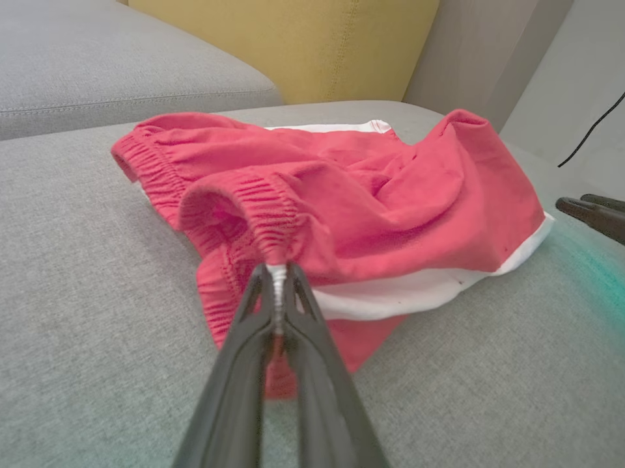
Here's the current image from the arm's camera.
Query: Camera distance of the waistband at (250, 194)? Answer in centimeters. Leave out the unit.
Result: 10.6
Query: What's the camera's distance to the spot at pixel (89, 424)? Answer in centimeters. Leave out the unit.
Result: 9.9
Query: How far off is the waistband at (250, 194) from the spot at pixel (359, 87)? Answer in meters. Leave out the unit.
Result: 0.675
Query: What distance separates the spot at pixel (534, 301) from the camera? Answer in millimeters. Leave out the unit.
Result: 223
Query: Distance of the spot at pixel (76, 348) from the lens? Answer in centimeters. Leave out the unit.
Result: 11.6
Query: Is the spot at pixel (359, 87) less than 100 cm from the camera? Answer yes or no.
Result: Yes.
